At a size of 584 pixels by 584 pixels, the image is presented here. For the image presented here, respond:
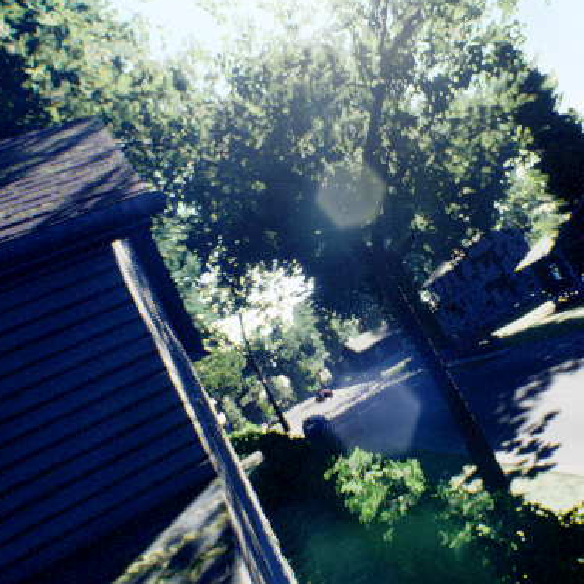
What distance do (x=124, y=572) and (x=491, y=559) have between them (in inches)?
177

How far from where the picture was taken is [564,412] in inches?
584

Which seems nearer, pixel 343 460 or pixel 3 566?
pixel 3 566

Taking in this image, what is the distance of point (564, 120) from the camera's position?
3672 centimetres

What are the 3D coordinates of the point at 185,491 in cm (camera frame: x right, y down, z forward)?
(-85, 165, 427)

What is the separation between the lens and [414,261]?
2112 inches

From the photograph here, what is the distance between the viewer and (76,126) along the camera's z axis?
988 centimetres

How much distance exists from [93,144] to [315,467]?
38.8 feet

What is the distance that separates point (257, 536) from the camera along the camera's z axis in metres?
5.55

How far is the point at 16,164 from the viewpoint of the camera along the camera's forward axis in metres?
7.58

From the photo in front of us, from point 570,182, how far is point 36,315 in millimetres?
41071

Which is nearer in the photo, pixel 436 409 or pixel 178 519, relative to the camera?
pixel 178 519

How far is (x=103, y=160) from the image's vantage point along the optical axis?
6.33 meters

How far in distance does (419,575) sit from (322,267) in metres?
37.9

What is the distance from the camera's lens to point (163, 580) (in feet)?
9.82

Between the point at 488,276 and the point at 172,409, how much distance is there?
5787 centimetres

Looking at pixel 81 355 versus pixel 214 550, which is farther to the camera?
pixel 81 355

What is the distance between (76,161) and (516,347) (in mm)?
30625

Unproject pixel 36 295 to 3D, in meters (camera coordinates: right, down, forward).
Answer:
(-2.10, 0.03, 4.52)

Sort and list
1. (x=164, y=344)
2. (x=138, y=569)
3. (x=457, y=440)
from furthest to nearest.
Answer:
(x=457, y=440), (x=164, y=344), (x=138, y=569)

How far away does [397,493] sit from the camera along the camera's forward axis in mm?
9753

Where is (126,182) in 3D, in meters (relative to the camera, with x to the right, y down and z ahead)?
(-1.56, -1.07, 5.07)

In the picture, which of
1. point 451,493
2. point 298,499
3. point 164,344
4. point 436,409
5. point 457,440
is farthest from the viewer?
point 436,409
